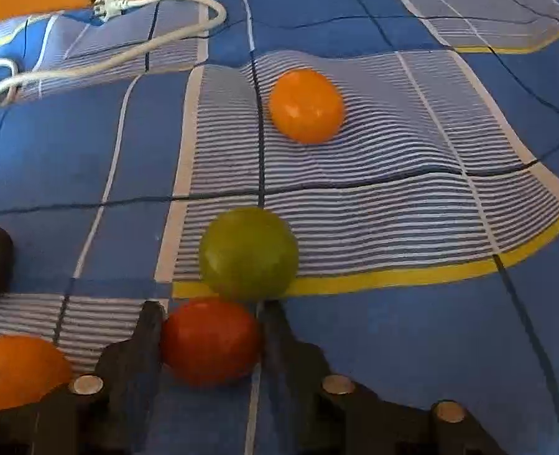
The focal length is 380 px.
camera depth of the small orange at (306, 106)	16.1 centimeters
camera proximity the green fruit vs the spot at pixel (172, 155)	The green fruit
the spot at pixel (417, 189) observed depth	15.4 centimeters
depth reading for the spot at pixel (298, 365)	8.9 centimeters
